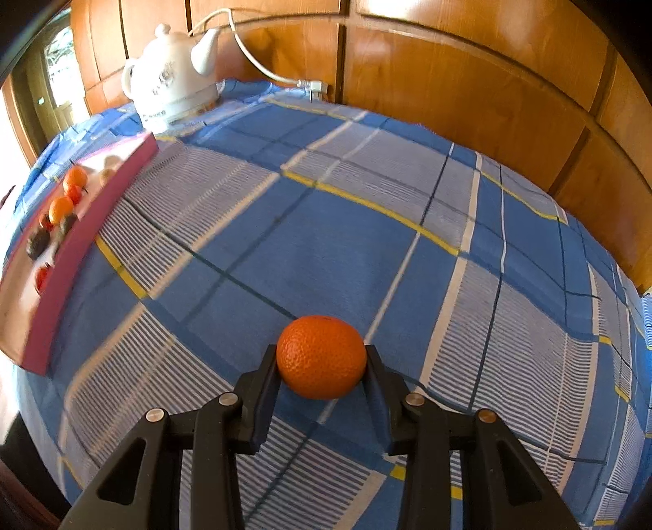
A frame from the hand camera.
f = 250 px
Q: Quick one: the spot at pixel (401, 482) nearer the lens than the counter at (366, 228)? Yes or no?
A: Yes.
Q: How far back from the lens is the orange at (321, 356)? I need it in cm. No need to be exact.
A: Around 9 cm.
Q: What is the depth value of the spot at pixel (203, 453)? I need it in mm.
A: Around 51 mm.
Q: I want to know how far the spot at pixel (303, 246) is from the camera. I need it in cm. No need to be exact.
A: Around 17 cm.
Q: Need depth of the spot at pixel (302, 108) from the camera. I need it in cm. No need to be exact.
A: Around 30 cm.
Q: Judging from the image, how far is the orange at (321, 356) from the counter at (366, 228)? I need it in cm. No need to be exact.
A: Around 12 cm.
